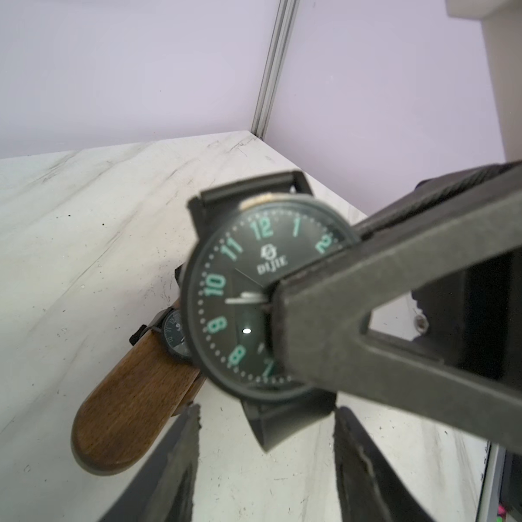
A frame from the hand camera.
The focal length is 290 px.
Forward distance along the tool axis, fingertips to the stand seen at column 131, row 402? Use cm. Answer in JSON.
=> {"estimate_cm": 6.7}
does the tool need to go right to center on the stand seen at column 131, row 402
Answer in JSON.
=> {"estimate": false}
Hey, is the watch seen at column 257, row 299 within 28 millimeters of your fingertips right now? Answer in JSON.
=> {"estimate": false}
